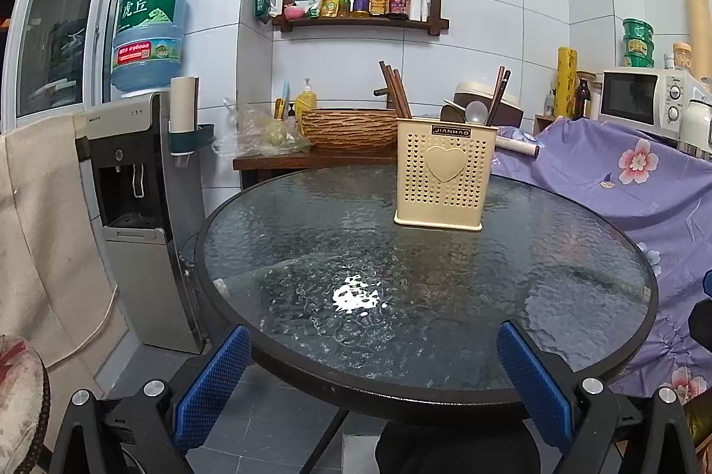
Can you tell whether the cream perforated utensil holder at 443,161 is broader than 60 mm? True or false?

true

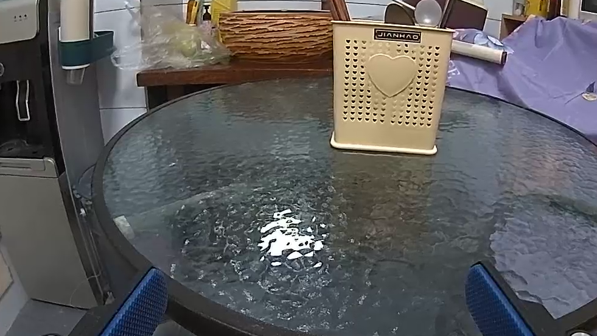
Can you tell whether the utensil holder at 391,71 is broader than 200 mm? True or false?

false

